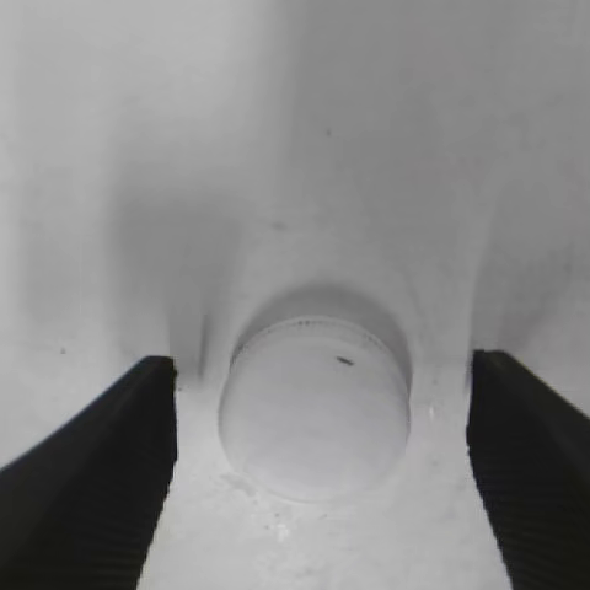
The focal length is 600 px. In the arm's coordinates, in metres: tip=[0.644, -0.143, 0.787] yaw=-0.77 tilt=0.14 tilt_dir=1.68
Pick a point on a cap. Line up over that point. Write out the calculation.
Cap: at (316, 409)
Where the gripper would land: (324, 395)
Error right in the picture ≈ -0.001 m
Error up in the picture ≈ -0.004 m
Picture right, in the arm's axes = (cos(yaw), sin(yaw)) = (cos(-0.77), sin(-0.77)) = (0.718, -0.696)
Picture up, in the arm's axes = (-sin(yaw), cos(yaw)) = (0.696, 0.718)
Move = error right × picture right + error up × picture up = -0.001 × (0.718, -0.696) + (-0.004) × (0.696, 0.718) = (-0.004, -0.002) m
Target = tip + move = (0.644, -0.143) + (-0.004, -0.002) = (0.640, -0.145) m
Distance to move = √((-0.004)² + (-0.002)²) = 0.004 m
Lined up before moving (within 0.02 m)? 0.004 < 0.02, so yes
